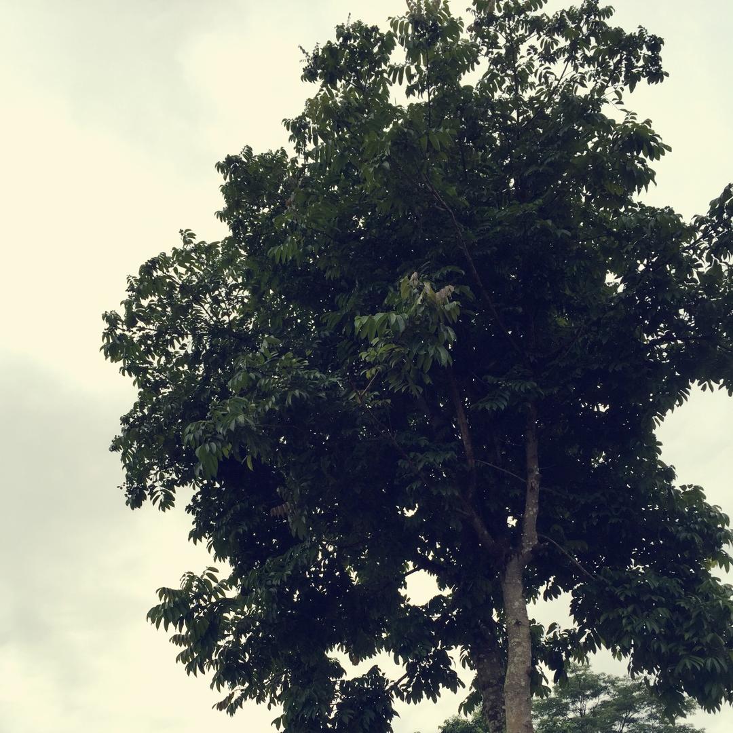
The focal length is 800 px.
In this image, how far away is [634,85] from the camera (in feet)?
49.5

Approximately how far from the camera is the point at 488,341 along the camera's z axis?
15.0m

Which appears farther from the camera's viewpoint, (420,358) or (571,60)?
(571,60)

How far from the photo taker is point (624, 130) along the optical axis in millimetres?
13383

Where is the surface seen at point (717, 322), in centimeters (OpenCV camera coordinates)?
(590, -75, 1355)

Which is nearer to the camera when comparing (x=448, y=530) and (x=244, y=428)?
(x=244, y=428)

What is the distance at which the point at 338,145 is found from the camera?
1406cm

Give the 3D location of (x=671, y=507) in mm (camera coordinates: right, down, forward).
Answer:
(5503, 2540, 14508)

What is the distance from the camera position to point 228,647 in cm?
1518

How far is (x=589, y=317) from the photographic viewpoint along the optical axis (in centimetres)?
1408

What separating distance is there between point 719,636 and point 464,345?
6455 mm

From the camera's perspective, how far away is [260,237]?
16531mm

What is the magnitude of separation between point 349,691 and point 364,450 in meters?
5.17

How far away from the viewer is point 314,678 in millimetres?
15492

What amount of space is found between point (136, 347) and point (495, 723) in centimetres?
1030

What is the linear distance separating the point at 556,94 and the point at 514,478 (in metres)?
7.42

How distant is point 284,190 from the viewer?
1652 centimetres

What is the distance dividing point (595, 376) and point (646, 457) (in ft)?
6.50

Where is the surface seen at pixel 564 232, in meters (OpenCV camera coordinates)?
(3.25, -2.20, 13.20)

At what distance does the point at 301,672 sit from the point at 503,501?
5.33 metres
